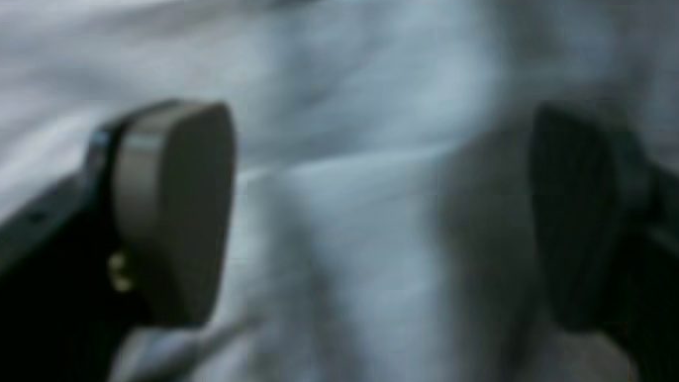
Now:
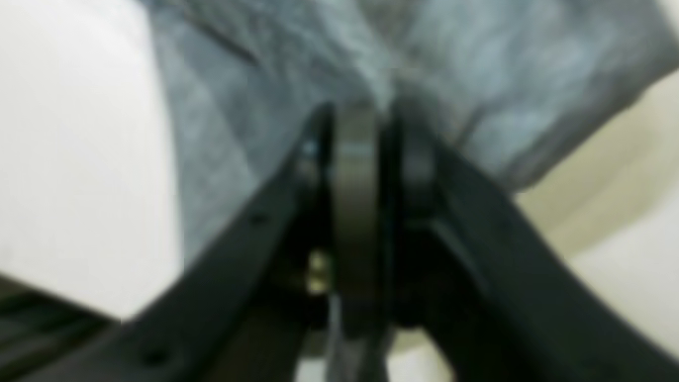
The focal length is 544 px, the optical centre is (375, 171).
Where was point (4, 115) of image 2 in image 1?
out of view
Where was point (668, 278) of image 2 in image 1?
out of view
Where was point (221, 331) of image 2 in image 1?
on the gripper
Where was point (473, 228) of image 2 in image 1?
on the gripper
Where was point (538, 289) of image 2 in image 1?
on the gripper
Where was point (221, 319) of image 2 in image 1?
on the gripper
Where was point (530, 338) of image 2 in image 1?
on the gripper
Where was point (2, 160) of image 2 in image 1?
out of view
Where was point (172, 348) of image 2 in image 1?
on the gripper
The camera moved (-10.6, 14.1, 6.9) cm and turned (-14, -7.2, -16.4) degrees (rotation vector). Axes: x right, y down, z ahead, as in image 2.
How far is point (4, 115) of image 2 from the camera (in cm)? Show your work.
Same point in image 1: out of view, so can't triangulate
Estimated depth: about 19.6 cm
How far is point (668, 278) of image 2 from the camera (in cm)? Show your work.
Same point in image 1: out of view, so can't triangulate
Estimated depth: about 16.9 cm
